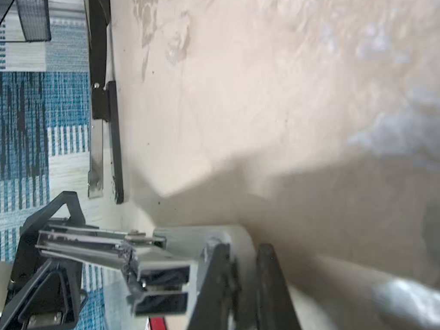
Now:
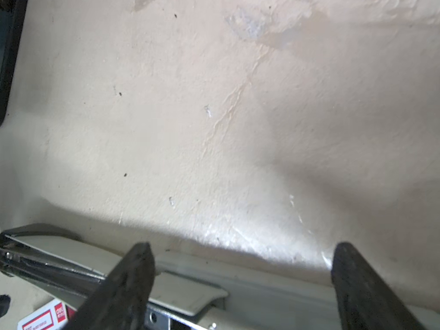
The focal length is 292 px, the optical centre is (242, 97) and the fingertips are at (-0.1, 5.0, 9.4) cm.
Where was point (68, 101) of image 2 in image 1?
[135, 166]
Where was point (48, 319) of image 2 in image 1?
out of view
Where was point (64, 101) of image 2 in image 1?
[135, 167]
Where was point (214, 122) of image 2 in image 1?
[177, 134]
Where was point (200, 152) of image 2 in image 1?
[177, 161]
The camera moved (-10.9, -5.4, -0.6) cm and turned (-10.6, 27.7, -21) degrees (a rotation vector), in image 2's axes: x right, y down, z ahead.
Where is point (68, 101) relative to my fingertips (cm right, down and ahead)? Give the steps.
In image 1: (135, 166)
Lens distortion: small
Corrected for the turn = (135, 166) rotated by (10.6, -27.7, 21) degrees = (-90, 35)
Shift in x = -90 - 68 = -158 px
Pixels from centre = -90 - 242 = -332 px
Depth = (focal length * move right - pixels from centre * move ahead) / shift = (292 * (-10.9) - (-332) * (-0.6)) / (-158) = (-3182.8 - 199.2) / (-158) = -3382 / (-158) = 21.4 cm
Right of the camera = (x - centre x) * depth / focal length = (68 - 242) * 21.4 / 292 = -12.8 cm
Down from the camera = (y - centre y) * depth / focal length = (101 - 97) * 21.4 / 292 = 0.3 cm
From the fingertips = (right, down, depth) - fingertips = (-12.8, 0.3, 21.4) - (-0.1, 5.0, 9.4) = (-12.7, -4.7, 12.0) cm
Is that point where the fingertips would close? no
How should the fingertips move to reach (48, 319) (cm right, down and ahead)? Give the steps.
In image 1: out of view, so can't triangulate
Depth by eye ~ 19.7 cm
Right of the camera ~ -13.1 cm
Down from the camera ~ 14.0 cm
From the fingertips = (right, down, depth) - fingertips = (-13.1, 14.0, 19.7) - (-0.1, 5.0, 9.4) = (-13.0, 9.0, 10.3) cm
Is that point where the fingertips would close? no
